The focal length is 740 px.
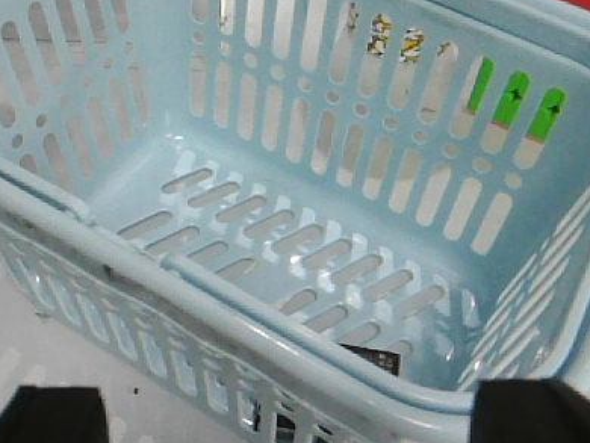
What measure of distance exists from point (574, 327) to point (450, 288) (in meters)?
0.219

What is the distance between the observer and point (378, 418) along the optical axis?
0.226 m

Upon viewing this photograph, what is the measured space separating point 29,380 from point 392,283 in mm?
222

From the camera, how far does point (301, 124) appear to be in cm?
48.0

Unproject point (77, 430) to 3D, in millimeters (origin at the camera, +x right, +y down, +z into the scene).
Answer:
(-29, 28, 99)

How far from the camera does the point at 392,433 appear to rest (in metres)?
0.228

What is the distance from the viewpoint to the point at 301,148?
0.479 m

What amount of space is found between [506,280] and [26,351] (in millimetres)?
279

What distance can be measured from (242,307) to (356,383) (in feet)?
0.144

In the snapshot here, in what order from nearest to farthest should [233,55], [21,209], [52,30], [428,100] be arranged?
[21,209], [52,30], [428,100], [233,55]

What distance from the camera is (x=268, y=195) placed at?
1.638 ft

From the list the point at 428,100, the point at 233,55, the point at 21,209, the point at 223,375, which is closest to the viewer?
the point at 21,209

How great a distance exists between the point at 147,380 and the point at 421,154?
0.664 ft

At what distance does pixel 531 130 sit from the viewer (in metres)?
0.385

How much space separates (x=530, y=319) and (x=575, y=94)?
118 mm

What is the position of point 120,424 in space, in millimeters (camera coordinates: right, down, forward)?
(-96, 111, 405)

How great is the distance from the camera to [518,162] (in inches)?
15.77

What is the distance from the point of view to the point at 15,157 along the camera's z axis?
1.313ft

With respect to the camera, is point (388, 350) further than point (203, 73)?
No

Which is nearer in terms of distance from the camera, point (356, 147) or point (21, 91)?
point (21, 91)

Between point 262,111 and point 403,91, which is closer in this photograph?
point 403,91

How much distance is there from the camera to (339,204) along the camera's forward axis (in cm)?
49.1

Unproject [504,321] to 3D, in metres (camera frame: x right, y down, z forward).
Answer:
(0.102, 0.049, 0.366)
